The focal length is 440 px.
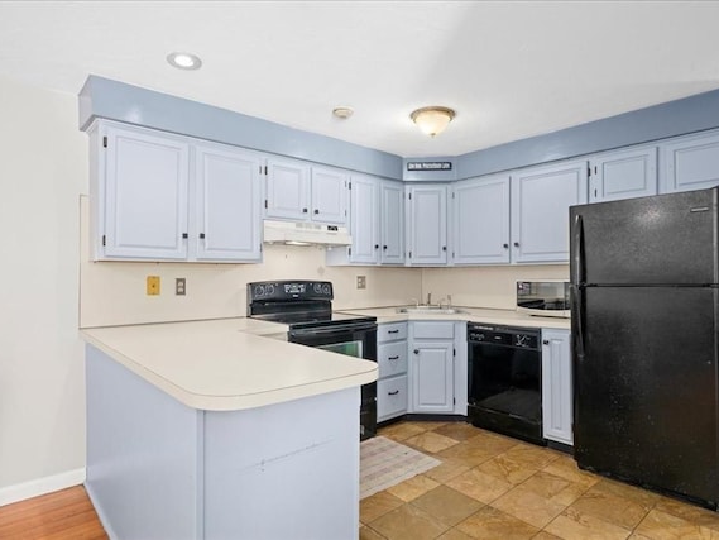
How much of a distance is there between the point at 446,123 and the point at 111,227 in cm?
217

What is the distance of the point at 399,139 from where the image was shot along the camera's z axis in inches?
141

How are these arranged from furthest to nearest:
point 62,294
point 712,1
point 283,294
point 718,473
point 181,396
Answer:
point 283,294 → point 62,294 → point 718,473 → point 712,1 → point 181,396

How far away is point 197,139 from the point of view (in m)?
2.84

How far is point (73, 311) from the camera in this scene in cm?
265

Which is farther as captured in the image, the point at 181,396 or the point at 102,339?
the point at 102,339

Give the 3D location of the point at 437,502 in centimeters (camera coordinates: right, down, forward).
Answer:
(43, 127, 240)

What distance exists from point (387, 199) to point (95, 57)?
240 cm

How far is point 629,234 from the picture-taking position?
2.51 metres

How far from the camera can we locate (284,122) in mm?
3183

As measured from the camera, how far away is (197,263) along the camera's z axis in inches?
122

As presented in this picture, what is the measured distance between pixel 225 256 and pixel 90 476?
1.49 metres

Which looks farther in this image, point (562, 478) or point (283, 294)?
point (283, 294)

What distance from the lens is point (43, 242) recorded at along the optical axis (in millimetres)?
2565

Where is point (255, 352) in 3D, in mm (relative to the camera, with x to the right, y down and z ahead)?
(-422, 335, 1808)

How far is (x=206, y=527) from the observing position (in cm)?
127

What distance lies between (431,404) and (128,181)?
2758mm

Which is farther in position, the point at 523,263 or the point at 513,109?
the point at 523,263

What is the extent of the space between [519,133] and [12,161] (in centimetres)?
336

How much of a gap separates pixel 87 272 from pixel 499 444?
9.81 feet

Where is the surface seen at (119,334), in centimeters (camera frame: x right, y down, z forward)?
(-130, 35, 242)

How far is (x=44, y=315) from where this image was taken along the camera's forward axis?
2571mm

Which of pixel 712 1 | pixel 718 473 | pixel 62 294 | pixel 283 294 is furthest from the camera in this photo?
pixel 283 294
